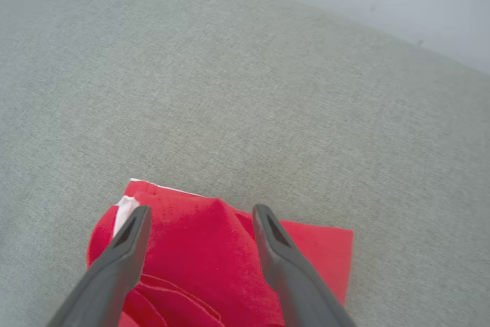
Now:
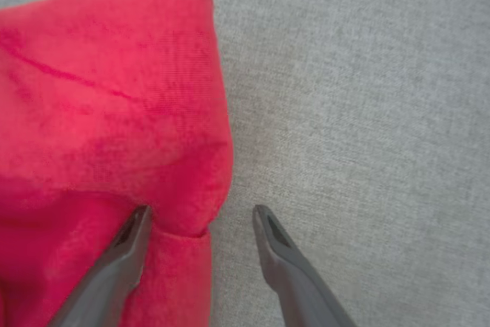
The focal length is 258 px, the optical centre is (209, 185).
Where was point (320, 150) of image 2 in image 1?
[385, 314]
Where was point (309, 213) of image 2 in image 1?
out of view
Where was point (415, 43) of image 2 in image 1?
[444, 265]
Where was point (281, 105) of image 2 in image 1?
[367, 282]
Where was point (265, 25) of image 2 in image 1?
[363, 234]
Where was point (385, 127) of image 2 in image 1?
[422, 310]
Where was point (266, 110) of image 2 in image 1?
[358, 283]
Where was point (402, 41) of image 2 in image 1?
[437, 262]
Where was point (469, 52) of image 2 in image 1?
[474, 276]
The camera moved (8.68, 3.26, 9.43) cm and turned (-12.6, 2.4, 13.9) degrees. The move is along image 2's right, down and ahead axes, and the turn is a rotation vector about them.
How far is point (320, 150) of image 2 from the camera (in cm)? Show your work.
In image 1: (385, 314)
Lens distortion: too large to triangulate
Depth by eye ≈ 10.3 cm
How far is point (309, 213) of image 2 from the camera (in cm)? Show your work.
In image 1: out of view, so can't triangulate
Depth by eye ≈ 10.3 cm
